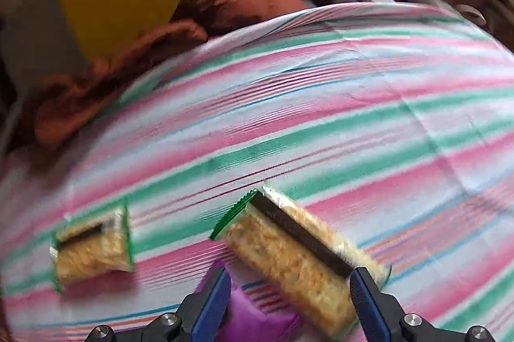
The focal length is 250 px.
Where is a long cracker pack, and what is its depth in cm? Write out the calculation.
Position in the image: (295, 262)
Endpoints: (276, 287), (326, 222)
Apparent size = sqrt((326 - 276)^2 + (287 - 222)^2) = 82 px
Real size: about 4.9 cm
Distance = focal length * real size / apparent size = 250 * 4.9 / 82 = 14.9 cm
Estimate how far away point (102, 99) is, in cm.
20.6
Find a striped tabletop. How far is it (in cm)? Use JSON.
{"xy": [375, 107], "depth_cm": 20.2}
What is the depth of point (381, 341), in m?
0.071
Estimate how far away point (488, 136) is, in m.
0.188
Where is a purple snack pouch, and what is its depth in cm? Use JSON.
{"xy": [252, 338], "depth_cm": 11.8}
